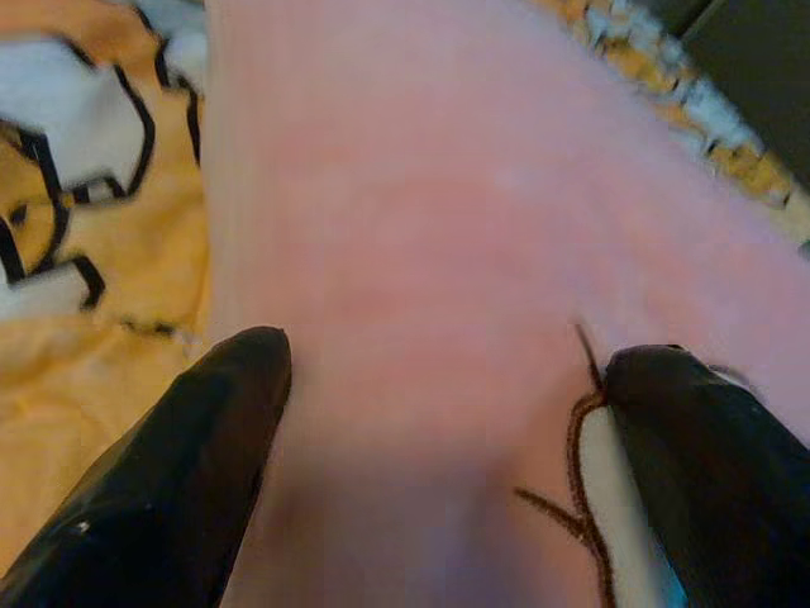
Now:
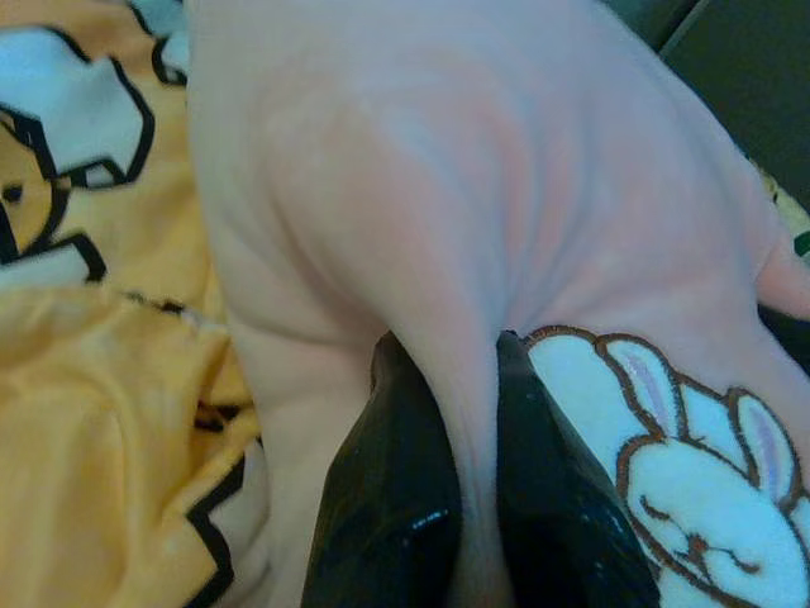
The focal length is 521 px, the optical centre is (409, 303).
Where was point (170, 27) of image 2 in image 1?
[174, 25]
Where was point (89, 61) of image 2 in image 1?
[92, 66]
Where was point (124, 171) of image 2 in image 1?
[124, 185]
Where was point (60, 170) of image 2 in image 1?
[64, 185]
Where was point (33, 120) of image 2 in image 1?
[39, 134]
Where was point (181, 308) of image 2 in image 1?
[172, 328]
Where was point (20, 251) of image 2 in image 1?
[26, 271]
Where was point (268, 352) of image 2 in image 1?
hidden
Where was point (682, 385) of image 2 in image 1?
hidden
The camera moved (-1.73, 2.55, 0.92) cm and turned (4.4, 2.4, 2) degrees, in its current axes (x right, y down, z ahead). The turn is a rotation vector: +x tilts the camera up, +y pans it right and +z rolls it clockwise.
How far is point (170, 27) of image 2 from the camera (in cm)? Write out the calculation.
Same point in image 1: (174, 25)
Lens distortion: small
Without the rotation = (174, 25) rotated by (-4.4, -2.4, -2) degrees = (148, 78)
Shift in y = 78 - 27 = 51 px
Pixels from centre = 78 - 303 = -225 px
Depth = (focal length · move down - pixels from centre · move ahead) / shift = (521 · 2.55 - (-225) · 0.92) / 51 = (1328.55 - (-207)) / 51 = 1535.55 / 51 = 30.1 cm
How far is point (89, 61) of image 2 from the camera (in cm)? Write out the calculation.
Same point in image 1: (92, 66)
Lens distortion: small
Without the rotation = (92, 66) rotated by (-4.4, -2.4, -2) degrees = (64, 119)
Shift in y = 119 - 61 = 58 px
Pixels from centre = 119 - 303 = -184 px
Depth = (focal length · move down - pixels from centre · move ahead) / shift = (521 · 2.55 - (-184) · 0.92) / 58 = (1328.55 - (-169.28)) / 58 = 1497.83 / 58 = 25.8 cm
